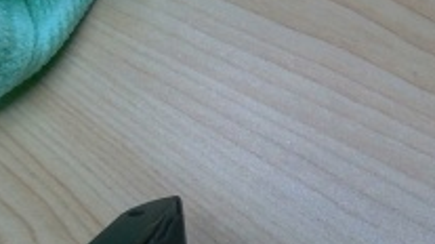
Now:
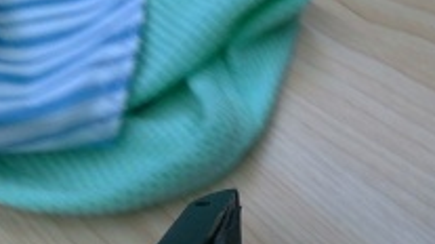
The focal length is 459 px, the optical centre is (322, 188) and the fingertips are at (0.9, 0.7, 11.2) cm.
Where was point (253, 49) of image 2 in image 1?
out of view
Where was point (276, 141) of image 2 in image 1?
[73, 68]
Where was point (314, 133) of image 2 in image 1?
[115, 58]
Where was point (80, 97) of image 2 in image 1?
out of view
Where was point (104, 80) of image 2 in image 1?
out of view
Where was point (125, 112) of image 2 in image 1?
out of view
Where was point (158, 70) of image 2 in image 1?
out of view
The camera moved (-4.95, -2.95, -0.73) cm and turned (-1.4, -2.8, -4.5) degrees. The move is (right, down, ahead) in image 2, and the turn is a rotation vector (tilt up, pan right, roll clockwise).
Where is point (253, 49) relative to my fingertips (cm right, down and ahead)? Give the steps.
Match in image 1: out of view, so can't triangulate
Depth: about 15.2 cm
Right of the camera = (x - centre x) * depth / focal length = (253 - 322) * 15.2 / 459 = -2.3 cm
Down from the camera = (y - centre y) * depth / focal length = (49 - 188) * 15.2 / 459 = -4.6 cm
Offset = (right, down, depth) - fingertips = (-2.3, -4.6, 15.2) - (0.9, 0.7, 11.2) = (-3.2, -5.3, 4.0) cm
Between the fingers? no
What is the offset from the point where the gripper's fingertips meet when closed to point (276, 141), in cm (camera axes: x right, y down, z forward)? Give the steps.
Match in image 1: (73, 68)
Lens distortion: small
With the camera's turn undone = (73, 68) rotated by (1.4, 2.8, 4.5) degrees = (110, 41)
Disparity in x = 110 - 276 = -166 px
Pixels from centre = 110 - 322 = -212 px
Depth = (focal length * move right - pixels from centre * move ahead) / disparity = (459 * (-4.95) - (-212) * (-0.73)) / (-166) = (-2272.05 - 154.76) / (-166) = -2426.81 / (-166) = 14.6 cm
Right of the camera = (x - centre x) * depth / focal length = (276 - 322) * 14.6 / 459 = -1.5 cm
Down from the camera = (y - centre y) * depth / focal length = (141 - 188) * 14.6 / 459 = -1.5 cm
Offset = (right, down, depth) - fingertips = (-1.5, -1.5, 14.6) - (0.9, 0.7, 11.2) = (-2.4, -2.2, 3.4) cm
Between the fingers? no
